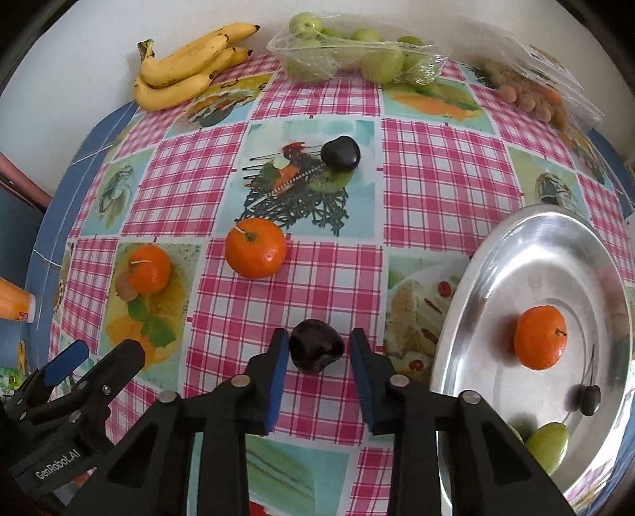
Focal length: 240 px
Which side edge of the image is the steel bowl at (496, 246) close to, right or left?
Right
Counting pixel columns from the left edge, does the steel bowl at (496, 246) come after the middle column?
Yes
